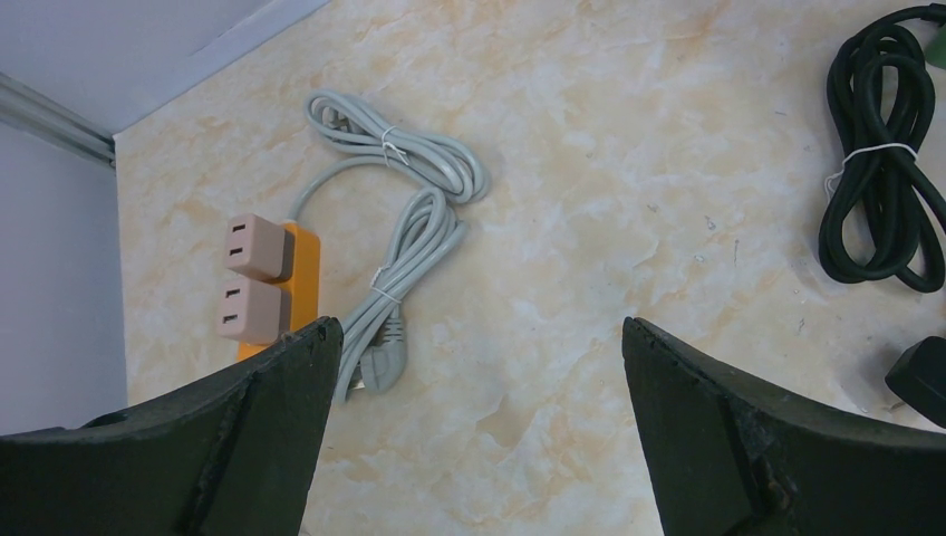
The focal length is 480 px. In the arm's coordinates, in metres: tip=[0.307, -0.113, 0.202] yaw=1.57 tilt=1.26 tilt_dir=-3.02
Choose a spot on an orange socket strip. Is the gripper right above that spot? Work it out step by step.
Orange socket strip: pixel (300, 285)
Where the gripper would land: (577, 394)
Error right in the picture ≈ -0.204 m
Error up in the picture ≈ 0.086 m
Picture right, in the arm's axes = (cos(yaw), sin(yaw)) = (cos(1.57), sin(1.57)) = (0.001, 1.000)
Picture up, in the arm's axes = (-sin(yaw), cos(yaw)) = (-1.000, 0.001)
Move = error right · picture right + error up · picture up = -0.204 · (0.001, 1.000) + 0.086 · (-1.000, 0.001) = (-0.086, -0.204) m
Target = tip + move = (0.307, -0.113) + (-0.086, -0.204) = (0.221, -0.317) m
Length of the move = √((-0.086)² + (-0.204)²) = 0.221 m
Lined up (within 0.02 m)? 0.221 ≥ 0.02, so no
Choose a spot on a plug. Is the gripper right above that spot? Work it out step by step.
Plug: pixel (254, 302)
Where the gripper would land: (577, 394)
Error right in the picture ≈ -0.203 m
Error up in the picture ≈ 0.060 m
Picture right, in the arm's axes = (cos(yaw), sin(yaw)) = (cos(1.57), sin(1.57)) = (0.001, 1.000)
Picture up, in the arm's axes = (-sin(yaw), cos(yaw)) = (-1.000, 0.001)
Move = error right · picture right + error up · picture up = -0.203 · (0.001, 1.000) + 0.060 · (-1.000, 0.001) = (-0.060, -0.203) m
Target = tip + move = (0.307, -0.113) + (-0.060, -0.203) = (0.247, -0.316) m
Length of the move = √((-0.060)² + (-0.203)²) = 0.212 m
Lined up (within 0.02 m)? 0.212 ≥ 0.02, so no
